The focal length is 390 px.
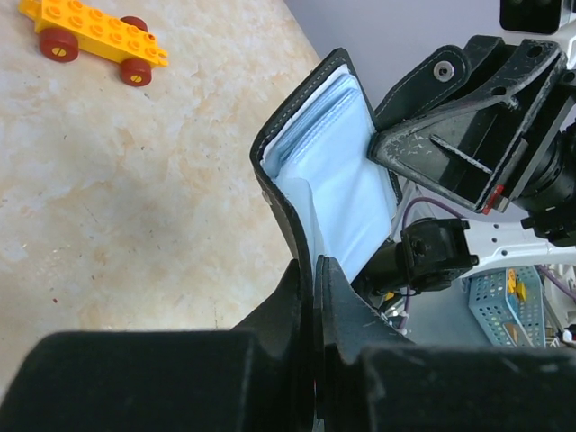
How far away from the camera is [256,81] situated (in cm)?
52.9

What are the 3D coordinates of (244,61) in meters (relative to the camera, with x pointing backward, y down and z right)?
(-0.523, -0.206, -0.057)

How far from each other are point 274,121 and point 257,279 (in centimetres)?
29.3

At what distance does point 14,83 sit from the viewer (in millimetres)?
312

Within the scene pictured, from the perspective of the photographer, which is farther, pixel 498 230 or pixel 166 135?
pixel 498 230

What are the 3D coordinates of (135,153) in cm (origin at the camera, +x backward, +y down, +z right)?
(-36.5, -5.7, -13.9)

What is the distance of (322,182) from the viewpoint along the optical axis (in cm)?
16.8

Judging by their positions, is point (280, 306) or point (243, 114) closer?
point (280, 306)

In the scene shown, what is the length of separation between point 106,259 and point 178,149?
13.6 cm

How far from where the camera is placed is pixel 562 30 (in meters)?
0.22

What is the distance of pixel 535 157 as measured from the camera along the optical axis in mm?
215

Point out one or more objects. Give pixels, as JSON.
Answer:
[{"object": "holder", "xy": [282, 214]}]

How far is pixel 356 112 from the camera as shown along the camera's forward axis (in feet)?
0.58

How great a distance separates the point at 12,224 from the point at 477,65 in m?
0.32

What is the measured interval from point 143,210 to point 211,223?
70 mm

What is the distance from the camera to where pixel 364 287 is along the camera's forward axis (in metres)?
0.54

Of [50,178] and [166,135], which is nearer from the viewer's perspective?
[50,178]

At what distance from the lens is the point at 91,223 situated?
1.044 ft
